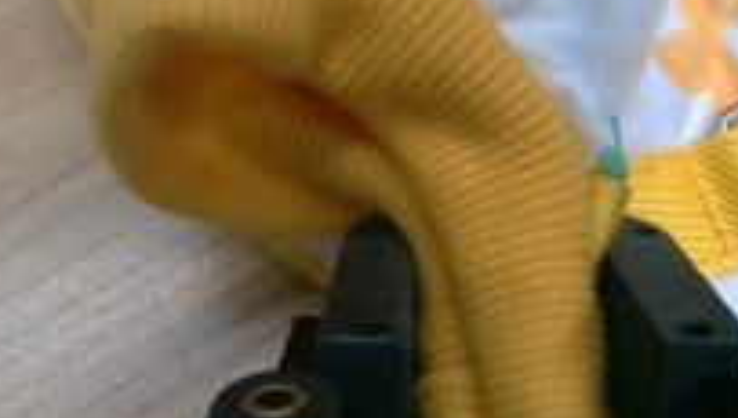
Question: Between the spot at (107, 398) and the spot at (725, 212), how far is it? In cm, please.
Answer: approx 8.9 cm

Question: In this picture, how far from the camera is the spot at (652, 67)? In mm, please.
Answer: Estimated at 115 mm.

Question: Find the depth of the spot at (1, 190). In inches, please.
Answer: Maybe 4.7 in.

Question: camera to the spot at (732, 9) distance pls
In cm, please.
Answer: 11.7 cm.

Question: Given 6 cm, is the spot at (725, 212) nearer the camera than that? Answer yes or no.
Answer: No.

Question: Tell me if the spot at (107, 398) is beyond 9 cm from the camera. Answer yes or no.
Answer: Yes.

